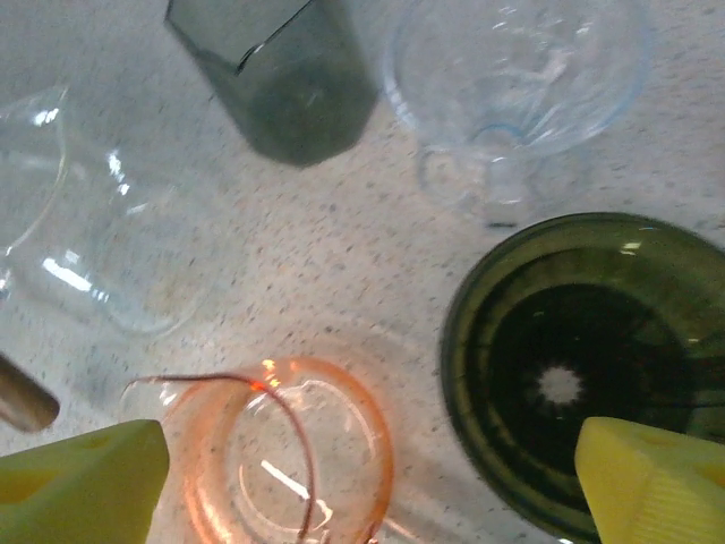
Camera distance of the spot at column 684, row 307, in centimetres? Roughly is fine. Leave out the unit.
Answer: 16
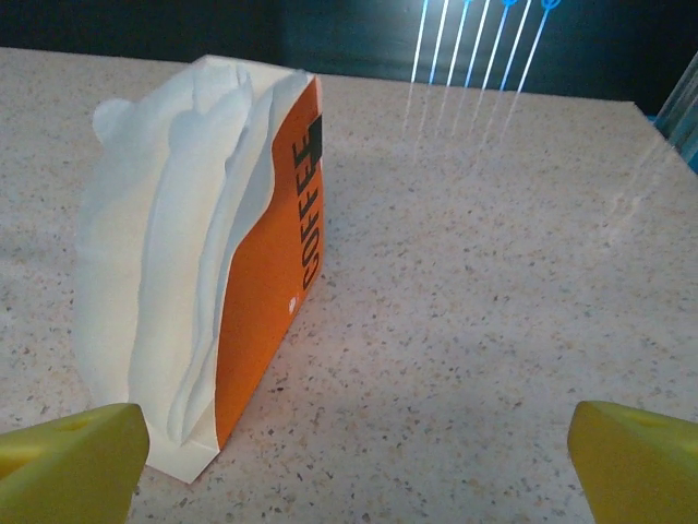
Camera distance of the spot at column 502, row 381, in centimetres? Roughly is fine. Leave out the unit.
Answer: 21
